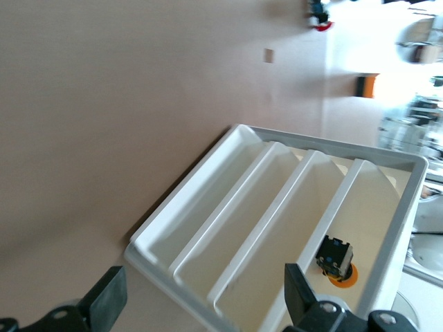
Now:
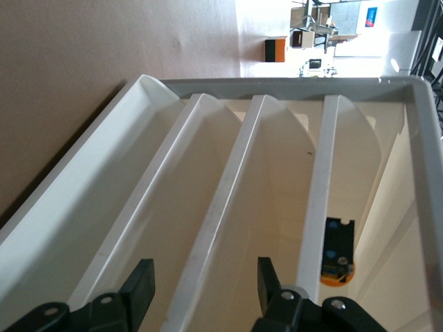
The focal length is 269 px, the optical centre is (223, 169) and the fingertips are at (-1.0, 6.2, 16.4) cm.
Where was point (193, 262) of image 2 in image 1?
[247, 242]
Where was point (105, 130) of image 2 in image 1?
[213, 158]
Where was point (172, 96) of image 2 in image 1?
[257, 139]
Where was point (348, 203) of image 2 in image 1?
[370, 233]
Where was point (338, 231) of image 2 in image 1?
[338, 247]
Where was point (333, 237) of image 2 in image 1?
[333, 250]
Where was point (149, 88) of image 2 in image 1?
[244, 132]
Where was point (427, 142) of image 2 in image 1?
[400, 206]
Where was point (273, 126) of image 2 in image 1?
[321, 169]
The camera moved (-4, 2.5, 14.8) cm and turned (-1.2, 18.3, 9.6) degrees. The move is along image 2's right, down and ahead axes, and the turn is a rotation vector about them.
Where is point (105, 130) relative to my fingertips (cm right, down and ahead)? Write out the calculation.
In image 1: (213, 158)
Lens distortion: small
Corrected for the turn = (213, 158) rotated by (1.2, -18.3, -9.6) degrees = (121, 161)
Disparity in y = 161 - 130 = 31 px
Pixels from centre = 161 - 169 = -8 px
Depth = (focal length * move down - pixels from centre * move ahead) / disparity = (269 * 2.5 - (-8) * 14.8) / 31 = (672.5 - (-118.4)) / 31 = 790.9 / 31 = 25.5 cm
Right of the camera = (x - centre x) * depth / focal length = (105 - 223) * 25.5 / 269 = -11.2 cm
Down from the camera = (y - centre y) * depth / focal length = (130 - 169) * 25.5 / 269 = -3.7 cm
From the fingertips = (right, down, depth) - fingertips = (-11.2, -3.7, 25.5) - (-1.0, 6.2, 16.4) = (-10.2, -9.9, 9.1) cm
Would closing now pinch that exact spot? no
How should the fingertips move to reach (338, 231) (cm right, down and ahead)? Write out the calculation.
In image 1: (338, 247)
Lens distortion: small
Corrected for the turn = (338, 247) rotated by (1.2, -18.3, -9.6) degrees = (255, 223)
Disparity in x = 255 - 338 = -83 px
Pixels from centre = 255 - 223 = 32 px
Depth = (focal length * move right - pixels from centre * move ahead) / disparity = (269 * (-4) - 32 * 14.8) / (-83) = (-1076 - 473.6) / (-83) = -1549.6 / (-83) = 18.7 cm
Right of the camera = (x - centre x) * depth / focal length = (338 - 223) * 18.7 / 269 = 8.0 cm
Down from the camera = (y - centre y) * depth / focal length = (231 - 169) * 18.7 / 269 = 4.3 cm
From the fingertips = (right, down, depth) - fingertips = (8.0, 4.3, 18.7) - (-1.0, 6.2, 16.4) = (9.0, -1.9, 2.3) cm
Would closing now pinch that exact spot? no
